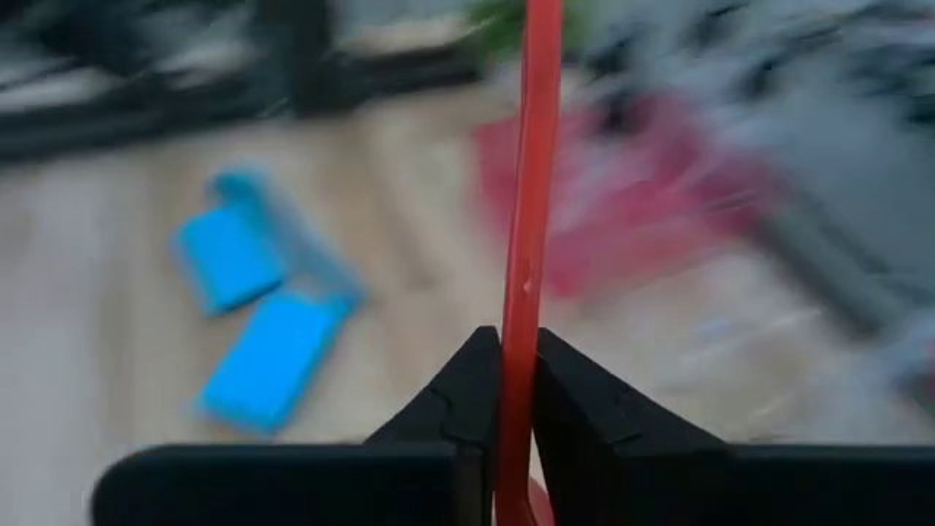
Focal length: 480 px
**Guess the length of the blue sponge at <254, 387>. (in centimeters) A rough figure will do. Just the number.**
10

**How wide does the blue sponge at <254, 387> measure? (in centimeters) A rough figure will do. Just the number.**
6

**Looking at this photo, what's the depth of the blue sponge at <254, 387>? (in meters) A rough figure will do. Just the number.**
0.34

